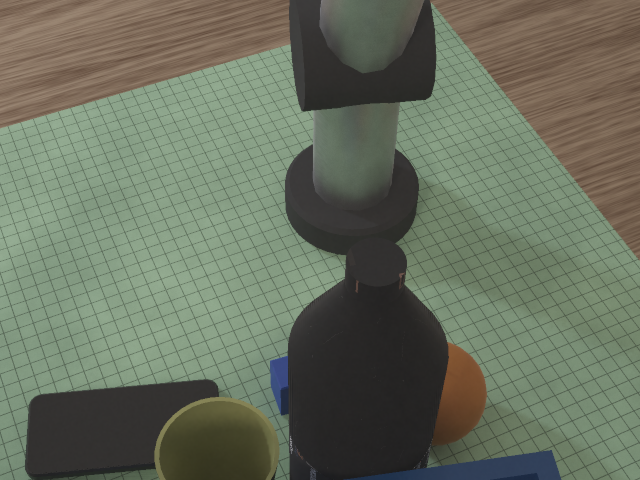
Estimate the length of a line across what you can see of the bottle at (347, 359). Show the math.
Physical size ≈ 8.6 cm
Edge pixels: (288, 359), (448, 359)
Apparent size = 448 − 288 = 160 px
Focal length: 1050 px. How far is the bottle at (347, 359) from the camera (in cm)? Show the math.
Depth = focal length × physical size / apparent size = 1050 × 8.6 / 160 = 56.4 cm
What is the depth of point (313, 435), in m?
0.584
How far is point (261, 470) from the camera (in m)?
0.731
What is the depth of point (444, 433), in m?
0.755
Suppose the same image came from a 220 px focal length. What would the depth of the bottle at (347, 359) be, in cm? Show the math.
Depth = focal length × physical size / apparent size = 220 × 8.6 / 160 = 11.8 cm
